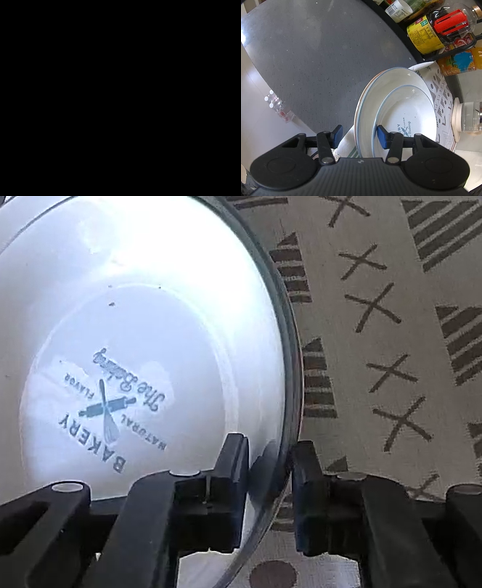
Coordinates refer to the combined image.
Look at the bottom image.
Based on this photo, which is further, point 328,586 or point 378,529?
point 328,586

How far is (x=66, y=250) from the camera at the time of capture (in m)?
0.207

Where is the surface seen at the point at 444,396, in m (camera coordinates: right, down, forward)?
(0.071, 0.003, 0.182)

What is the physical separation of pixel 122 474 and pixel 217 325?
6.7 centimetres

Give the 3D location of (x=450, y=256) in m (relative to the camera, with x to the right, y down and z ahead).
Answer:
(0.079, -0.050, 0.188)

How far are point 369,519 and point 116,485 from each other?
0.136m

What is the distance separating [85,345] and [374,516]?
0.526 feet

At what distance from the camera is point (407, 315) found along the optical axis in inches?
7.53

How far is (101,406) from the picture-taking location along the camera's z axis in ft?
0.683

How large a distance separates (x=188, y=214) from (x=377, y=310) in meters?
0.078

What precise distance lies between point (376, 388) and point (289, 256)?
0.063 meters

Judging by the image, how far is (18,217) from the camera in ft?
0.659

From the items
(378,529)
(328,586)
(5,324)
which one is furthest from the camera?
(5,324)

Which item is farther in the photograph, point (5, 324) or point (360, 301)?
point (5, 324)

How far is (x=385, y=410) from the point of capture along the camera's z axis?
188 millimetres

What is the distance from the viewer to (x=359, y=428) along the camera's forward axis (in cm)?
18.9

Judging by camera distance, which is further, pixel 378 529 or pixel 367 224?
pixel 367 224

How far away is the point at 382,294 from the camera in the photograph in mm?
195

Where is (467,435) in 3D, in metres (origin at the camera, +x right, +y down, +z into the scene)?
(0.078, 0.017, 0.177)

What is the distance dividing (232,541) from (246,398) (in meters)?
0.084

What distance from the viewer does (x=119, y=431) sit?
8.01 inches

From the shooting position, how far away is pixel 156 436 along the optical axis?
196 millimetres

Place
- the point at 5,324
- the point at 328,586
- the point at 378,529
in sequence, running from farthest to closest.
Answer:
the point at 5,324 → the point at 328,586 → the point at 378,529
